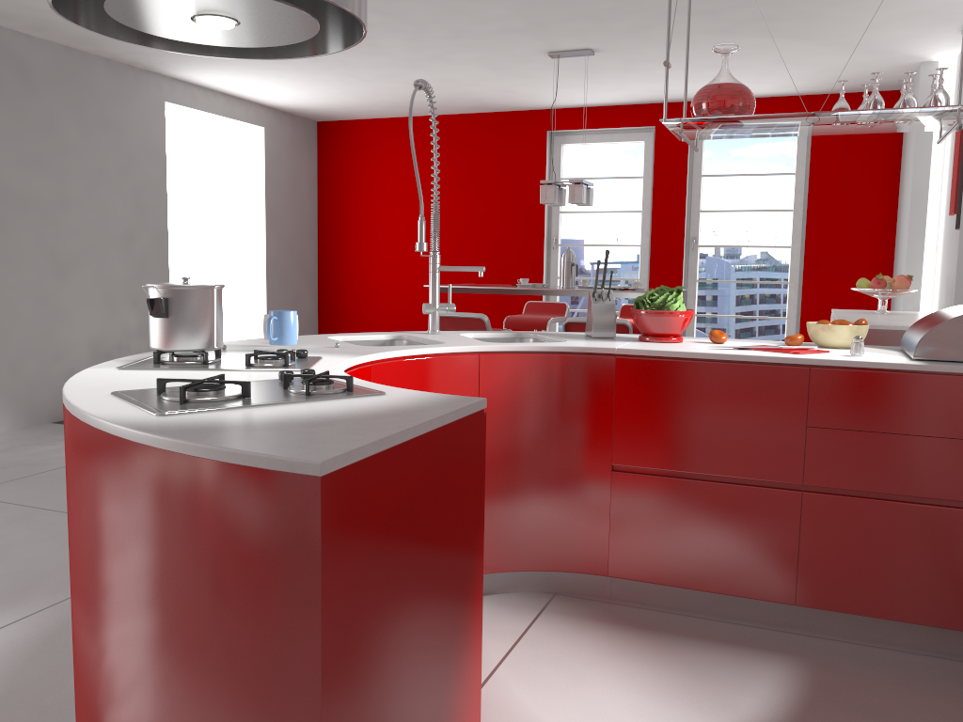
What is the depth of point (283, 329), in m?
2.419
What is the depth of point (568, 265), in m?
5.764
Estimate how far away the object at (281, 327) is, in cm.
258.4
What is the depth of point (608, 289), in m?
5.486
